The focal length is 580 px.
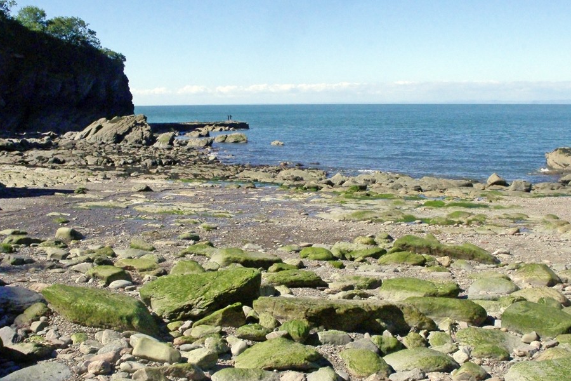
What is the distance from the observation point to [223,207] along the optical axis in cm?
2236

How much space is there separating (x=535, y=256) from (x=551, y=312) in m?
6.20

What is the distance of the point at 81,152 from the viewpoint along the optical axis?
46.6 m

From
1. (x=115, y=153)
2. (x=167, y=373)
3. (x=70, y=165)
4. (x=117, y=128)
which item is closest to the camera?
(x=167, y=373)

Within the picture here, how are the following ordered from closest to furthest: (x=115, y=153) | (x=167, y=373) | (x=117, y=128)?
(x=167, y=373) → (x=115, y=153) → (x=117, y=128)

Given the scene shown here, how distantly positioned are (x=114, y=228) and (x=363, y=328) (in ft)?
34.5

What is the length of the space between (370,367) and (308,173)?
30090 mm

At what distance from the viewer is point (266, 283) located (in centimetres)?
1027

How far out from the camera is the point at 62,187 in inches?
1051

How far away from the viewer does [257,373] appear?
20.7 ft

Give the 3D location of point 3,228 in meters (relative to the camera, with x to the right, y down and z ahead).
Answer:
(-7.98, 1.09, 15.86)

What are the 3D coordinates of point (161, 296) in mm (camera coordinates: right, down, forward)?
(-1848, 1573, 8501)

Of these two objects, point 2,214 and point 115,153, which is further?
point 115,153

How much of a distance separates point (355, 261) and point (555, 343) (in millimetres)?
5679

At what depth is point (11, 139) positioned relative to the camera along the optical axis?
51997 millimetres

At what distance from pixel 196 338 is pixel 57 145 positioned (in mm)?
50072

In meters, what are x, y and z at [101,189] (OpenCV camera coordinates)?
(-8.57, -0.04, 26.33)

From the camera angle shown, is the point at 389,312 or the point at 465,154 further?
the point at 465,154

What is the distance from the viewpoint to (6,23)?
236ft

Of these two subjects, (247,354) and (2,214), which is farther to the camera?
(2,214)

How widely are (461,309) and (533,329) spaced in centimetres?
100

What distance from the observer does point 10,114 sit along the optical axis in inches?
2732

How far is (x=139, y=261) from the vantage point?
1151cm
